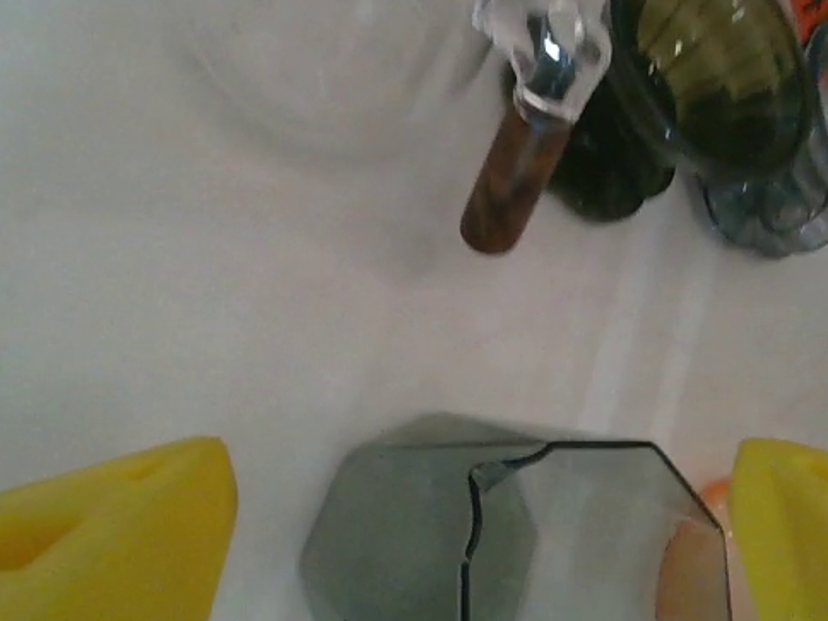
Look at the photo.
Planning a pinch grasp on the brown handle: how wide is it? 2.1 centimeters
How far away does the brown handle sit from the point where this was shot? 19.9 centimeters
